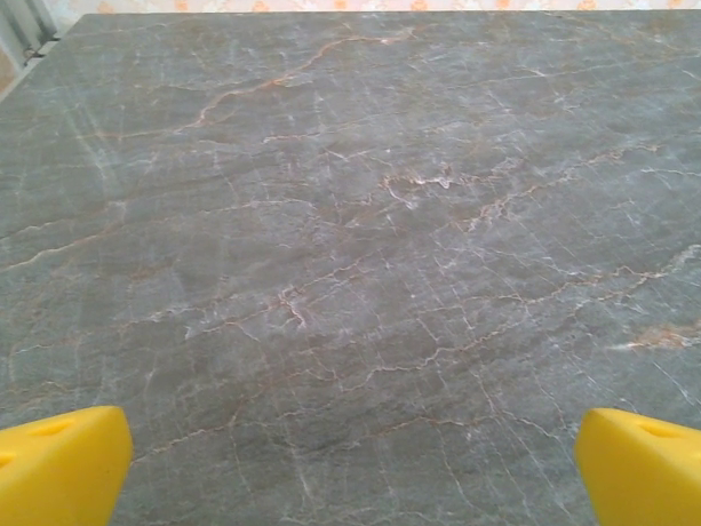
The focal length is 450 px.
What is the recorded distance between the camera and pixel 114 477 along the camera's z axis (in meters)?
0.089

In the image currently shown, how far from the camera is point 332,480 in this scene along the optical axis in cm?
15.3

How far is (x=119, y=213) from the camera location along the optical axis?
0.236 metres

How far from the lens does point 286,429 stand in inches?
6.45

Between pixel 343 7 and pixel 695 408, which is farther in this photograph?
pixel 343 7

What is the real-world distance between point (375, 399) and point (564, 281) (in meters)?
0.102

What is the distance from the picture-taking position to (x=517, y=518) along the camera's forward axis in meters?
0.144

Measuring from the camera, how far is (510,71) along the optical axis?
0.315m

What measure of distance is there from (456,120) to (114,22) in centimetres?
31.2

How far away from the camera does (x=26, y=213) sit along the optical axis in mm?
238

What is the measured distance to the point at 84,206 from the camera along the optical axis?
240 mm

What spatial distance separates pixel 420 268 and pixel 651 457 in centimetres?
14.0

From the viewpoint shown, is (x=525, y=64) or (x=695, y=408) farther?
(x=525, y=64)

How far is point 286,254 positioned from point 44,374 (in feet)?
0.366

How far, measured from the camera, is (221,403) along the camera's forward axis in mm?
170

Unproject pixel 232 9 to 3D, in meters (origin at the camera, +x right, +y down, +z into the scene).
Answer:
(-0.104, -0.224, 0.395)

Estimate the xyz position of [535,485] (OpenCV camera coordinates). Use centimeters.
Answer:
(6.2, 7.5, 15.0)

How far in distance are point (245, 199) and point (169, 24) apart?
0.777 ft

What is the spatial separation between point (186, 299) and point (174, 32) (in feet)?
0.900

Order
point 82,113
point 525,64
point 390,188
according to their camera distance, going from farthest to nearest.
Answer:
point 525,64
point 82,113
point 390,188

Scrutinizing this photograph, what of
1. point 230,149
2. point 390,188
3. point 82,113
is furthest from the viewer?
point 82,113

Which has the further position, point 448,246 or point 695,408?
point 448,246

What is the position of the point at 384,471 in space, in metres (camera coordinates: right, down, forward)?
(0.012, 0.072, 0.154)
